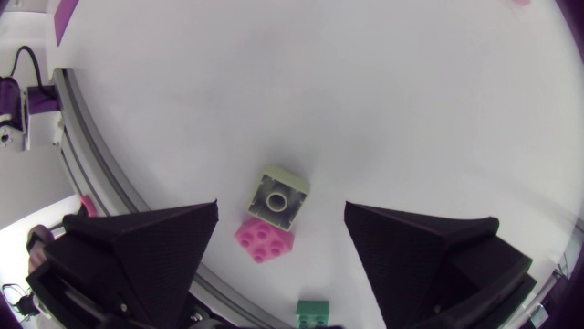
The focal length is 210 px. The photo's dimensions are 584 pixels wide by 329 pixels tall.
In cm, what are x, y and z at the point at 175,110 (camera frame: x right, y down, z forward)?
(-8.9, -3.6, 15.1)

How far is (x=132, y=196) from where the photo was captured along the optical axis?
17.1 centimetres

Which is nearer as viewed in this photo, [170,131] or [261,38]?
[261,38]

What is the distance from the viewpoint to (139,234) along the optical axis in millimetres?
43

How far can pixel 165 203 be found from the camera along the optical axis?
0.173 metres

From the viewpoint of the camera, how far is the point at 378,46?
0.117m

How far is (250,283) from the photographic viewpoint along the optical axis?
17.5cm

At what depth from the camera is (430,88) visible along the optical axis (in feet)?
0.378

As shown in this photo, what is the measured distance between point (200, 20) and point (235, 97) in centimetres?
7.6

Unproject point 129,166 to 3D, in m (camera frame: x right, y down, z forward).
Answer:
(-0.163, 0.014, 0.175)

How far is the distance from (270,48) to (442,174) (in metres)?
0.157

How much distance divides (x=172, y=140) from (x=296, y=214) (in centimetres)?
11.7

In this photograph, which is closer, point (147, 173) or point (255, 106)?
point (255, 106)

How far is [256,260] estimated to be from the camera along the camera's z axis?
13.9 cm

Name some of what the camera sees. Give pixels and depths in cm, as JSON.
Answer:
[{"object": "pink brick", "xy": [265, 241], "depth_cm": 13.7}, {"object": "pale brick", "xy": [277, 196], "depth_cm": 13.3}]

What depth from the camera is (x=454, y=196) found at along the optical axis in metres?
0.125

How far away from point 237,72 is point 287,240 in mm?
126

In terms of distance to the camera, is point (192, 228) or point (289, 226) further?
point (289, 226)
